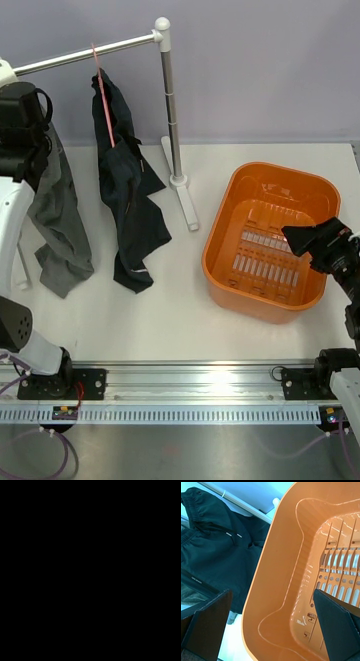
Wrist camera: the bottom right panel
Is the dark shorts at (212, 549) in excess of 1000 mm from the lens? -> no
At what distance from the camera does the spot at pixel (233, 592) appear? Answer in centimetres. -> 49.8 cm
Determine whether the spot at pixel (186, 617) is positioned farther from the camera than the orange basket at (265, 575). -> no
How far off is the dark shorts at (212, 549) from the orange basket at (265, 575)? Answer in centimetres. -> 22.6 cm
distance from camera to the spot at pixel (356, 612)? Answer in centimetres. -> 8.4 cm
